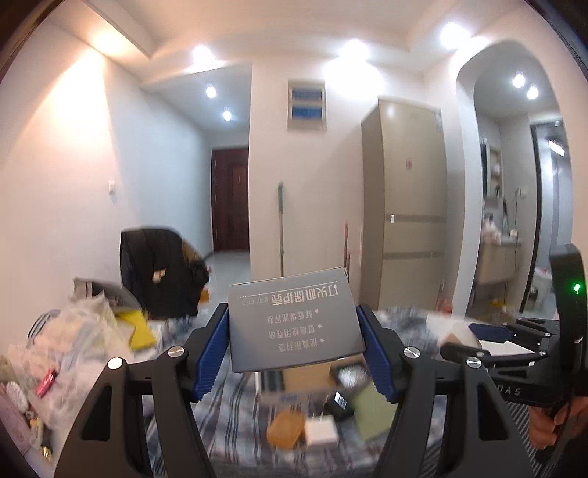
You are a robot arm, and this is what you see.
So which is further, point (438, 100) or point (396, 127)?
Point (438, 100)
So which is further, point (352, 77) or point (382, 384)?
Point (352, 77)
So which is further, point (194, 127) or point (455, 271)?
Point (194, 127)
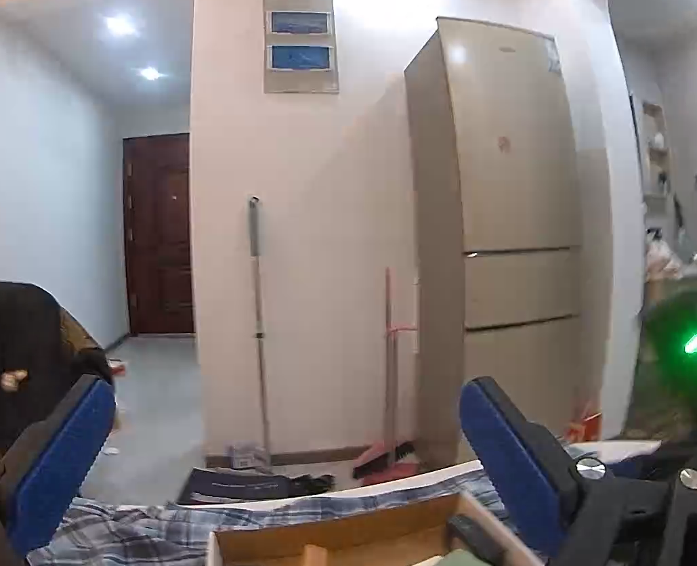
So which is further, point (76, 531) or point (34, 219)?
Point (34, 219)
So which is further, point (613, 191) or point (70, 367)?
Point (613, 191)
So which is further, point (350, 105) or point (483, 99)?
Point (350, 105)
